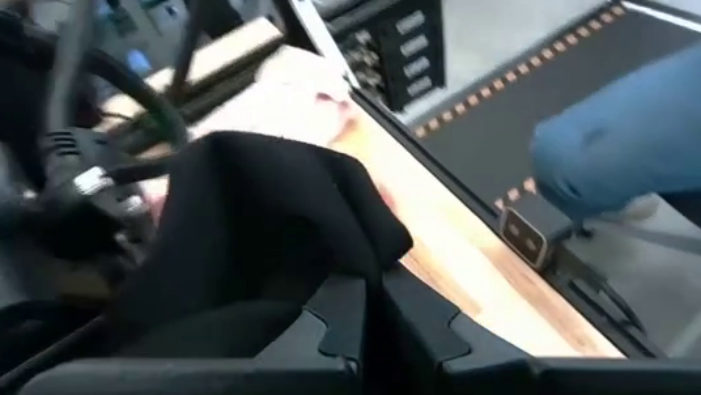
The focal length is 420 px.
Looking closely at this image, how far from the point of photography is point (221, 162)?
0.371 feet

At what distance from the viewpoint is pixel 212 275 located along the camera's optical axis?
0.117 meters

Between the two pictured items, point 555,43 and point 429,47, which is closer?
point 429,47

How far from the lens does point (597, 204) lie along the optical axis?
761mm

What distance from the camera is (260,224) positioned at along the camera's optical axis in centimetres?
11.4

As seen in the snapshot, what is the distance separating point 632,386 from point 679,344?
1156 mm

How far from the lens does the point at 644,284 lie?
108.1 cm

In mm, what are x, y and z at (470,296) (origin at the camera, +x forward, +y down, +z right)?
(354, 82, 99)

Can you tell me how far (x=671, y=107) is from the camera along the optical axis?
0.674 metres

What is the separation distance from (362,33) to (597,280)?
1.590 feet

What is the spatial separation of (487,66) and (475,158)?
0.507 metres

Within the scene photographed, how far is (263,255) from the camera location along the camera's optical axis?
11.6cm

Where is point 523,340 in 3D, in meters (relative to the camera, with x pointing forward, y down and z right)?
(0.323, 0.108, 0.131)

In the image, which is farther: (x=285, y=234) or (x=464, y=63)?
(x=464, y=63)

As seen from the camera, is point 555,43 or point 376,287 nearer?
point 376,287

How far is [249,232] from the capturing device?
0.380ft

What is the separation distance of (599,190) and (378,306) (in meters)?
0.772

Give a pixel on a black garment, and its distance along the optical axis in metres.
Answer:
(262, 213), 0.113 metres
